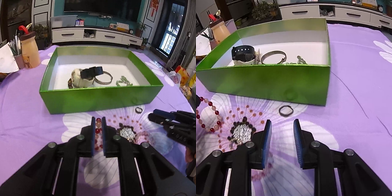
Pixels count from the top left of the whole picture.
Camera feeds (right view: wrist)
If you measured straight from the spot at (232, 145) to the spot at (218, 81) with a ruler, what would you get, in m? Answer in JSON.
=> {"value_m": 0.121}
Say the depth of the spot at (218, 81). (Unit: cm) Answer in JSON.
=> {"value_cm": 17.6}
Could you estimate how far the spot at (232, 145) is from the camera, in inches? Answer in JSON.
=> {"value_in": 5.7}
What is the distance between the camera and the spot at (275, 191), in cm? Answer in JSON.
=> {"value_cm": 10.2}
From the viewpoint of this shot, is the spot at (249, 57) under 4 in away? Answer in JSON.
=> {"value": false}
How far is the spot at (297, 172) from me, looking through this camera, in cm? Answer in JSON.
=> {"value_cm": 11.6}
